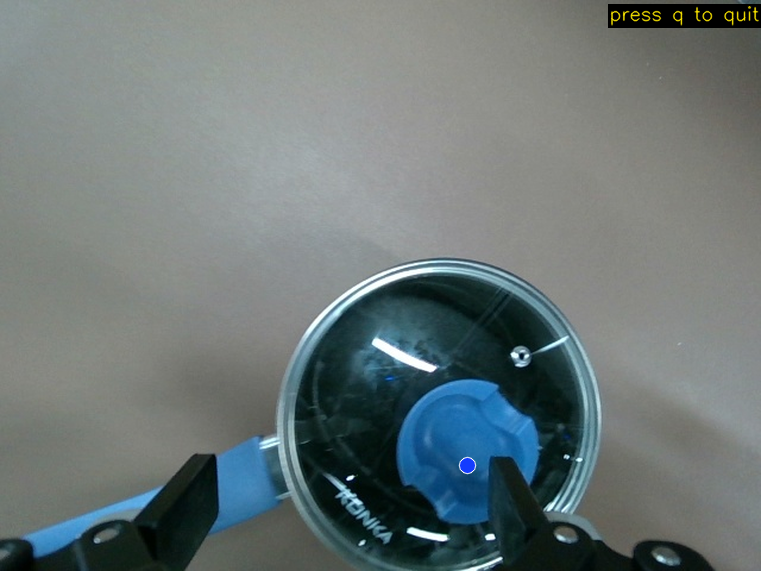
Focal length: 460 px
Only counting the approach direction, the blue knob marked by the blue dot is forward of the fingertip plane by 26 mm.
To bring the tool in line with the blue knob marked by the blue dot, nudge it right.
